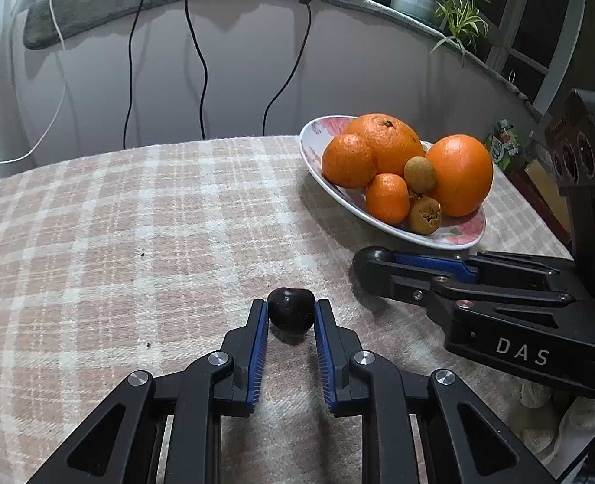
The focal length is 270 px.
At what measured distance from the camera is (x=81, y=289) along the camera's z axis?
11.4 centimetres

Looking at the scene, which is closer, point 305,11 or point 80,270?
point 80,270

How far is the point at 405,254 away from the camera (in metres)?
0.154

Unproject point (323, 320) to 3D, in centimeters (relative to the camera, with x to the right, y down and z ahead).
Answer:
(1.0, 3.1, 10.3)

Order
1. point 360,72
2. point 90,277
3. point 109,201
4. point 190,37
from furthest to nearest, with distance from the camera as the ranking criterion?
point 360,72
point 190,37
point 109,201
point 90,277

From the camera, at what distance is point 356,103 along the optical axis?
462 millimetres

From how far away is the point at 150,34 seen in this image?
0.240m

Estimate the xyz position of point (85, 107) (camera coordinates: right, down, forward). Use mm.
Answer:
(-323, -205, 272)

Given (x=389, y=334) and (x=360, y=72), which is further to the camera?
(x=360, y=72)

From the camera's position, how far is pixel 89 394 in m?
0.082

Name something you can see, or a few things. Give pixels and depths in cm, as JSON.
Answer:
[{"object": "checked cloth", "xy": [122, 233], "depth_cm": 14.6}, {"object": "dark cherry", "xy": [290, 309], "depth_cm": 11.6}, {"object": "plate", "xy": [456, 235], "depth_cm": 17.7}]

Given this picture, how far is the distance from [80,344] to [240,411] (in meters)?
0.098

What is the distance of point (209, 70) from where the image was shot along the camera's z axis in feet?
1.065

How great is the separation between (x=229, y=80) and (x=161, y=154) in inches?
8.93

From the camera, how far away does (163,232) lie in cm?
15.5

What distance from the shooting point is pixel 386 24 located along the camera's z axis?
13.18 inches

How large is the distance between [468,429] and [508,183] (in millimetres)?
487

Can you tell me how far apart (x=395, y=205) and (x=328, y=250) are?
0.055 m
